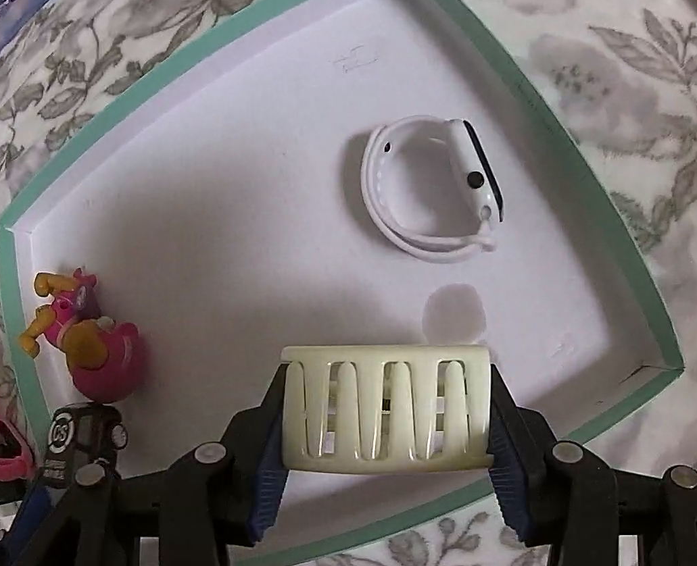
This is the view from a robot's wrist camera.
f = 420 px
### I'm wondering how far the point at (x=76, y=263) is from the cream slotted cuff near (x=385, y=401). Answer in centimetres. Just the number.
20.1

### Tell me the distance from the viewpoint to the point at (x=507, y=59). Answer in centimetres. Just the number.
13.5

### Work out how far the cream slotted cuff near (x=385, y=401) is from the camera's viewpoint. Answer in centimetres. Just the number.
9.6

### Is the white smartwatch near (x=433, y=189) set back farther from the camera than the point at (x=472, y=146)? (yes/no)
yes

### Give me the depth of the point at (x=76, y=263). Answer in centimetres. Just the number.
20.3

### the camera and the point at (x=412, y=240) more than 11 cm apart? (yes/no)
yes

